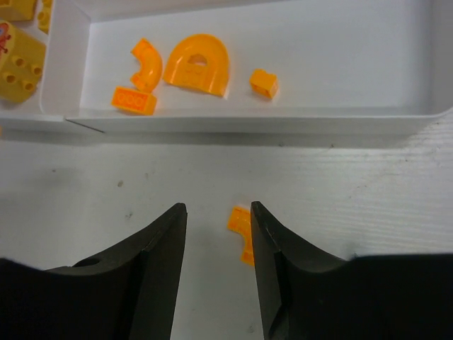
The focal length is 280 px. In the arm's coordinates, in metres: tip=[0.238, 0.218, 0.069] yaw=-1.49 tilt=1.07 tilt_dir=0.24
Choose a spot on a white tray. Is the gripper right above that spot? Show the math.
White tray: at (362, 66)
Where the gripper would land: (238, 210)
Error right in the image ≈ 0.085 m
Error up in the image ≈ 0.089 m
Image right, in the arm's axes = (cos(yaw), sin(yaw)) = (cos(-1.49), sin(-1.49)) = (0.081, -0.997)
Image up, in the arm's axes = (-sin(yaw), cos(yaw)) = (0.997, 0.081)
Move = error right · image right + error up · image up = 0.085 · (0.081, -0.997) + 0.089 · (0.997, 0.081) = (0.096, -0.078) m
New position = tip + move = (0.238, 0.218) + (0.096, -0.078) = (0.334, 0.140) m
Distance to move = √(0.096² + (-0.078)²) = 0.124 m
Lined up (within 0.02 m)? 0.124 ≥ 0.02, so no
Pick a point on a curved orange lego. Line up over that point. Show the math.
Curved orange lego: at (199, 63)
Where the gripper would land: (238, 210)
Error right in the image ≈ -0.026 m
Error up in the image ≈ 0.109 m
Image right, in the arm's axes = (cos(yaw), sin(yaw)) = (cos(-1.49), sin(-1.49)) = (0.081, -0.997)
Image up, in the arm's axes = (-sin(yaw), cos(yaw)) = (0.997, 0.081)
Move = error right · image right + error up · image up = -0.026 · (0.081, -0.997) + 0.109 · (0.997, 0.081) = (0.107, 0.035) m
New position = tip + move = (0.238, 0.218) + (0.107, 0.035) = (0.345, 0.253) m
Distance to move = √(0.107² + 0.035²) = 0.113 m
Lined up before the move (within 0.02 m)? 0.113 ≥ 0.02, so no
